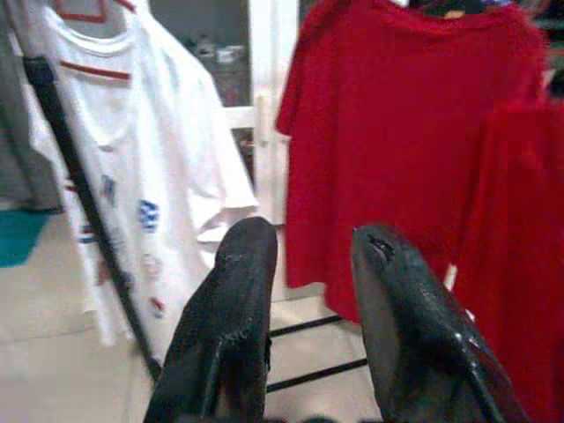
the white T-shirt at x=132, y=176 camera depth = 48.0 cm
pixel x=233, y=341 camera depth = 5.9 cm
pixel x=276, y=154 observed depth = 106.5 cm
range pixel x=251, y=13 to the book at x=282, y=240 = no book in this image
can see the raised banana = NO
